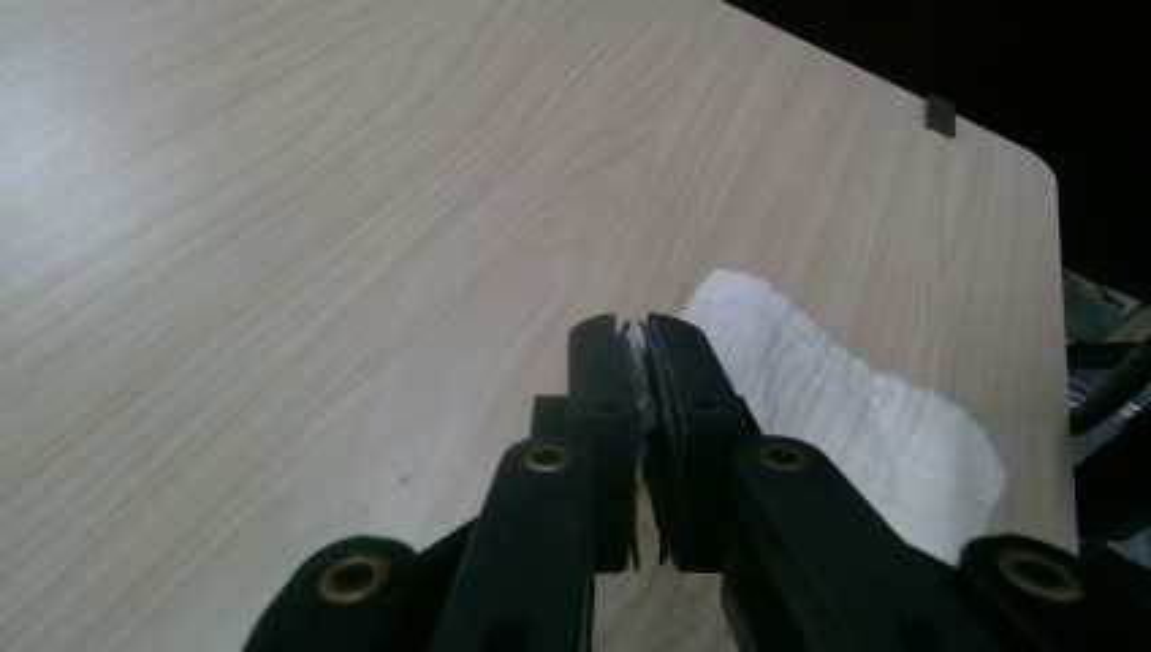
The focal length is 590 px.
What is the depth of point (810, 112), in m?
0.374
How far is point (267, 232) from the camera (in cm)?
23.2
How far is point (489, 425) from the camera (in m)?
0.207
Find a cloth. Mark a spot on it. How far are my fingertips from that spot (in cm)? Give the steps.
Where the fingertips would meet: pixel (626, 365), depth ≈ 11.4 cm
Cloth: pixel (897, 436), depth ≈ 23.9 cm
Ahead = object depth - fingertip depth = 23.9 - 11.4 = 12.5 cm
Right of the fingertips ≈ 12.2 cm
Down from the fingertips ≈ 3.7 cm
Straight-line distance = sqrt(ahead^2 + right^2 + down^2) = sqrt(12.5^2 + 12.2^2 + 3.7^2) = 17.9 cm
